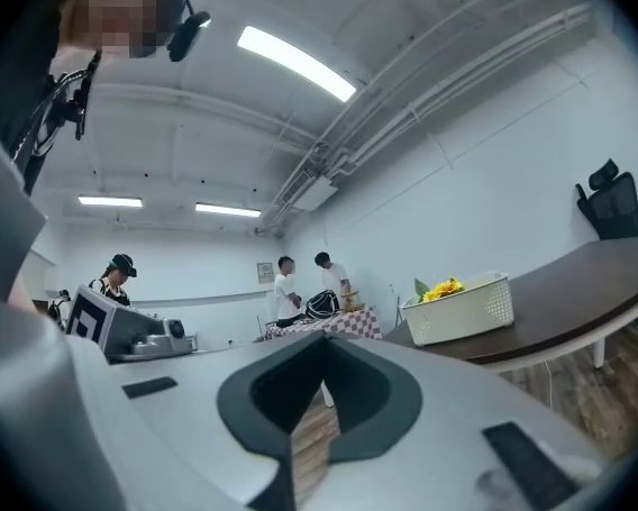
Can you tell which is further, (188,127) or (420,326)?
(188,127)

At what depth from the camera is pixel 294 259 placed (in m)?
4.41

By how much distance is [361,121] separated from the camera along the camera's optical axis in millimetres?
1945

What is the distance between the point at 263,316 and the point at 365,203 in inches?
133.55

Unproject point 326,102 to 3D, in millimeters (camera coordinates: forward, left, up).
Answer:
(1873, -86, 2144)

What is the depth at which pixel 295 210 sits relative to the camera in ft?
13.05

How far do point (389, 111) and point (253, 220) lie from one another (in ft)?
11.84

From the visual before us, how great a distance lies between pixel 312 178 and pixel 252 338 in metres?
3.63

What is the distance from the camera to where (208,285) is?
3.39m

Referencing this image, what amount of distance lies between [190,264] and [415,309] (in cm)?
421.8

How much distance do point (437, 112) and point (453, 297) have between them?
2657 millimetres

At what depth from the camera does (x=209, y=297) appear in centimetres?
333.5

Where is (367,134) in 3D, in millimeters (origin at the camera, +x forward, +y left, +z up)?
(2255, -764, 1918)

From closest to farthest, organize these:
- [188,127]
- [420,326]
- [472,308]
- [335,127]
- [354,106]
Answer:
[472,308] → [420,326] → [188,127] → [354,106] → [335,127]

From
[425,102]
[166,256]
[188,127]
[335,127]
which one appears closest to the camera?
[425,102]

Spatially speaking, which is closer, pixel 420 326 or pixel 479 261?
pixel 420 326

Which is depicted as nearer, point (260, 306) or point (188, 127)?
point (188, 127)

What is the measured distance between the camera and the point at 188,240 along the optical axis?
3.36 meters

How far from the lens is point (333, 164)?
2433 mm

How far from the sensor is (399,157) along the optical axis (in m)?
2.11

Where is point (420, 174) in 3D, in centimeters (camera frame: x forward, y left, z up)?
(190.8, -135.5, 107.4)

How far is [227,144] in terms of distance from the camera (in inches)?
82.78

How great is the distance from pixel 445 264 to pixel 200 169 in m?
3.90
